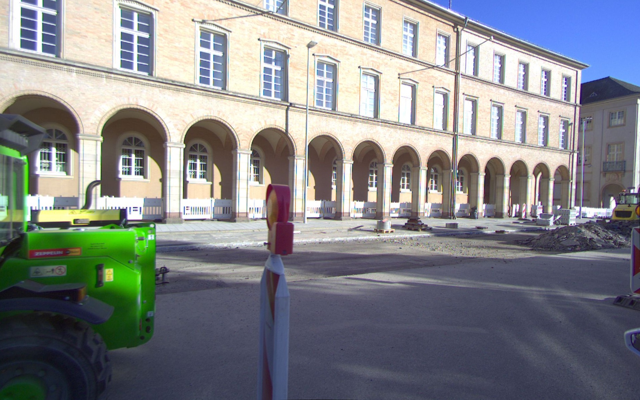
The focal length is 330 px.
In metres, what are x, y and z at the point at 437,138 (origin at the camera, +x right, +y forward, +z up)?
(7.99, 22.73, 4.26)

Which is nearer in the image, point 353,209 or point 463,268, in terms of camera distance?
point 463,268

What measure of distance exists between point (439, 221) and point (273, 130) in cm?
1121

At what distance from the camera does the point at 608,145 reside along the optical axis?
38311 mm

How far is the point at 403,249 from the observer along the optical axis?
11001mm

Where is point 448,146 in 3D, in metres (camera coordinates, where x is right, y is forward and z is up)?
(9.01, 23.36, 3.85)

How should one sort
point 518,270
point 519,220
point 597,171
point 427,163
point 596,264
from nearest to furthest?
point 518,270, point 596,264, point 519,220, point 427,163, point 597,171

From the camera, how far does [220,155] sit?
60.6 ft

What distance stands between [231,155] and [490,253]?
14.1 metres

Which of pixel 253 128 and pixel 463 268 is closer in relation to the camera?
pixel 463 268

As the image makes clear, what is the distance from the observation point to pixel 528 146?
27789 millimetres

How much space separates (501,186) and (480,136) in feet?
15.3

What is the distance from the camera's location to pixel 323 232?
13.6 metres

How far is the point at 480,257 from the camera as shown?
383 inches

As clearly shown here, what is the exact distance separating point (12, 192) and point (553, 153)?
35.8 meters

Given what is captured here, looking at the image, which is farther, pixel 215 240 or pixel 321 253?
pixel 215 240

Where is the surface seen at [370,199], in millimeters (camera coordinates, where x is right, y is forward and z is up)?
(3116, 21131, 193)

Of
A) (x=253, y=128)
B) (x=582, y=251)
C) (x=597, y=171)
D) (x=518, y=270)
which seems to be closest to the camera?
(x=518, y=270)

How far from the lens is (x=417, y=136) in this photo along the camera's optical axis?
71.6 ft

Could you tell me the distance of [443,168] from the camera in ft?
78.1

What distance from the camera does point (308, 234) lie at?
1296 cm

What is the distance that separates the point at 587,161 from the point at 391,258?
1712 inches

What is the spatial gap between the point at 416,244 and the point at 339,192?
7.47 metres
